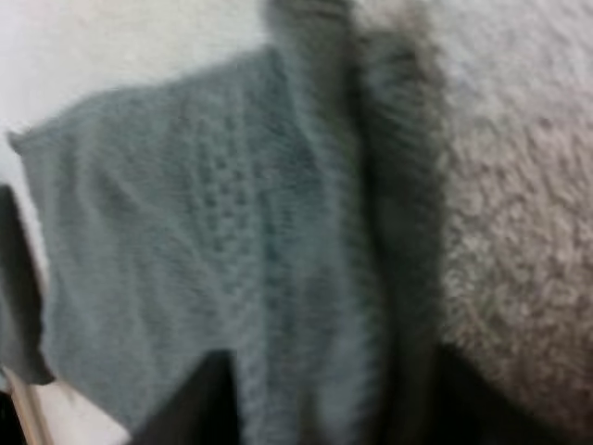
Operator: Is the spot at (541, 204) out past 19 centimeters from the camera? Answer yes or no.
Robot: no
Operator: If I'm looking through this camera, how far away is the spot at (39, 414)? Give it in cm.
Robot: 55.1 centimeters
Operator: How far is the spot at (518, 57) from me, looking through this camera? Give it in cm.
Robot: 8.4 centimeters
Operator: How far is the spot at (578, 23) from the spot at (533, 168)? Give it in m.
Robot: 0.022 meters
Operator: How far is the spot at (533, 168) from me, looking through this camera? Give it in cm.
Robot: 8.7 centimeters
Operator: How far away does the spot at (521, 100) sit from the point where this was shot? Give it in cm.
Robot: 8.5 centimeters
